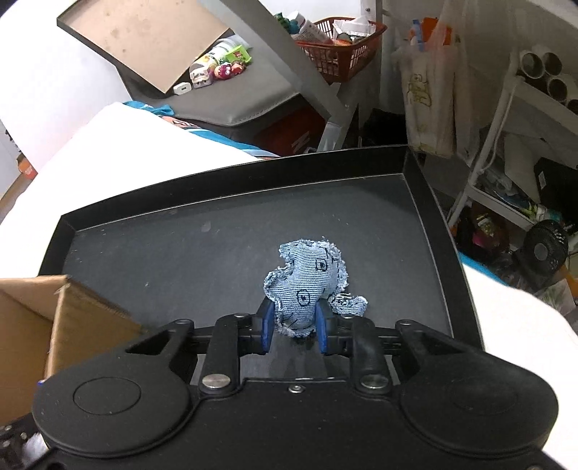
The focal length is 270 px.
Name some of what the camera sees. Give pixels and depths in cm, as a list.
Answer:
- red basket (336, 47): 34.7 cm
- black tray (224, 181): 23.8 cm
- blue denim soft toy (307, 286): 12.7 cm

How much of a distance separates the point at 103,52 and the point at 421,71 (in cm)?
69.2

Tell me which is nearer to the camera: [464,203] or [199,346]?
[199,346]

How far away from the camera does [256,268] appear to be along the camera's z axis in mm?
209

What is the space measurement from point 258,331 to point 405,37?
550mm

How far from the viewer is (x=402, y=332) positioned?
0.08 m

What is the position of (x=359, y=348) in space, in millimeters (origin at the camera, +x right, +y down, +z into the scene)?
(19, 33, 74)

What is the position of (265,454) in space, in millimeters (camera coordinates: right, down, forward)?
(-5, 38, 36)

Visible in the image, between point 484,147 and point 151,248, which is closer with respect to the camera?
point 151,248

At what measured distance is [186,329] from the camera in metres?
0.08

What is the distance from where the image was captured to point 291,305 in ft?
0.41

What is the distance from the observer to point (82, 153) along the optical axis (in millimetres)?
407

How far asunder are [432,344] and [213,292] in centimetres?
16.8

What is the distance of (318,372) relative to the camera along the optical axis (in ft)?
0.53

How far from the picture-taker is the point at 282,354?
0.17 metres

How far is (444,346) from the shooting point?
0.07 m

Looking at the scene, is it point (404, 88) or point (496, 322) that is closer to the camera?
point (496, 322)

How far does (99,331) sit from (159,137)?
315mm
